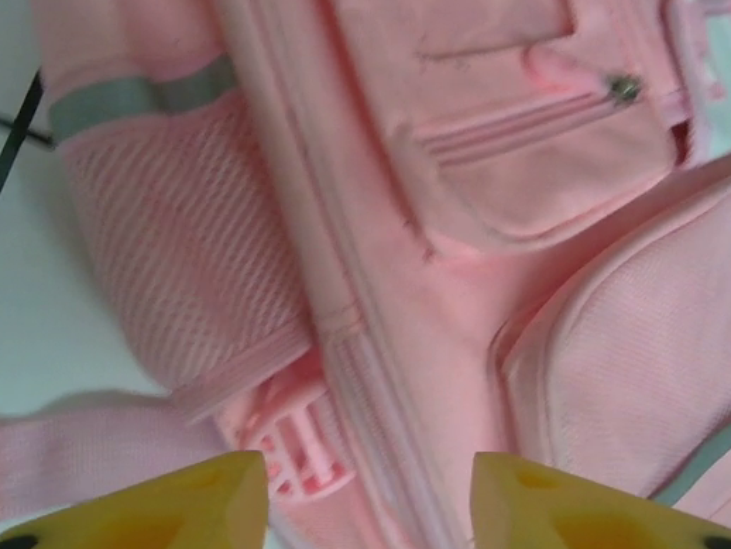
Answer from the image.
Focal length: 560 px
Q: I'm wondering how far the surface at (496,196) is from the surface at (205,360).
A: 90 millimetres
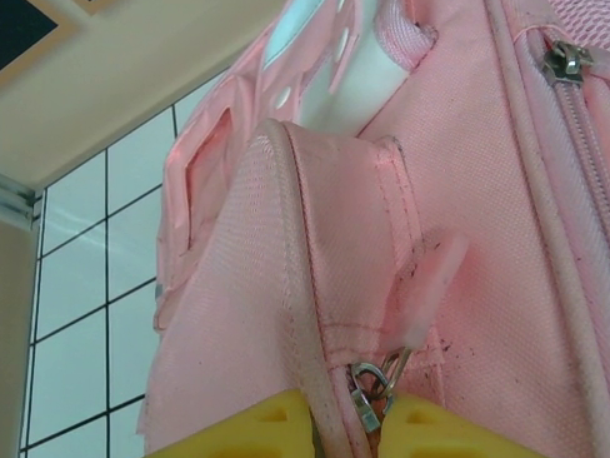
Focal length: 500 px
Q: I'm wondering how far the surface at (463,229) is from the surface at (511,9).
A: 61 millimetres
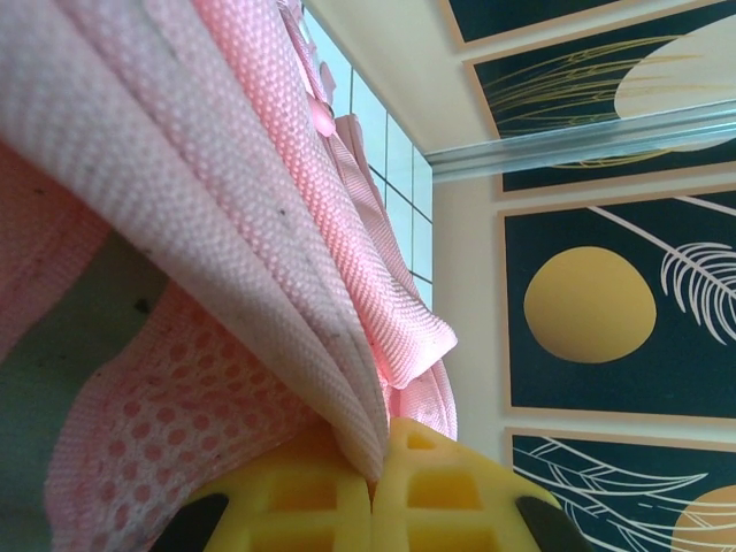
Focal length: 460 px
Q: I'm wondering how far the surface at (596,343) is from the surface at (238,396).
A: 695 millimetres
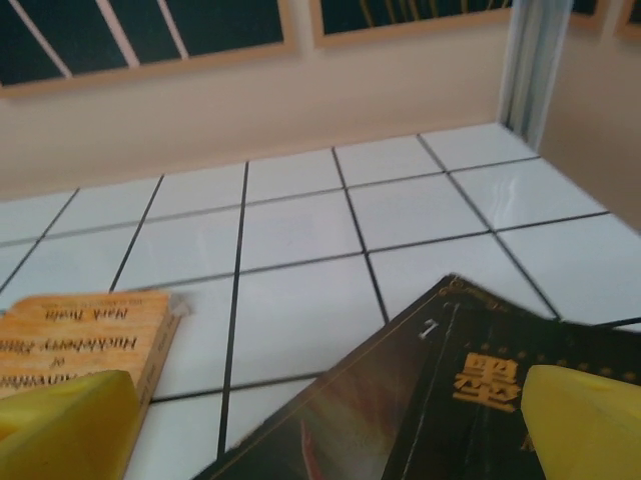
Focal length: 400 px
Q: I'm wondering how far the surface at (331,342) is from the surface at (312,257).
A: 84 millimetres
